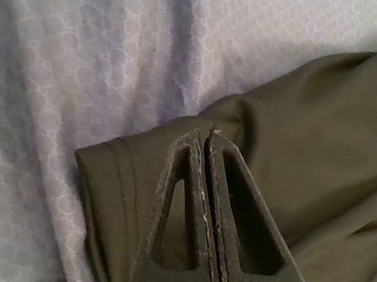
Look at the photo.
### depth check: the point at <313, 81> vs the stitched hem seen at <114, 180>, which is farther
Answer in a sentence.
The point at <313, 81> is more distant.

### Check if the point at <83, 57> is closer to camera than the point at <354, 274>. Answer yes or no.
yes

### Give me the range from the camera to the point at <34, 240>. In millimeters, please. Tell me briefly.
169 mm or so.

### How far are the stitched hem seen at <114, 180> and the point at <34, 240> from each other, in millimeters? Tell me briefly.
approx 50 mm

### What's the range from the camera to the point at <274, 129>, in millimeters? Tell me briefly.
Looks like 223 mm.

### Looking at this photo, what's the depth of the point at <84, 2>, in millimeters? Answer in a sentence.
Its depth is about 167 mm.

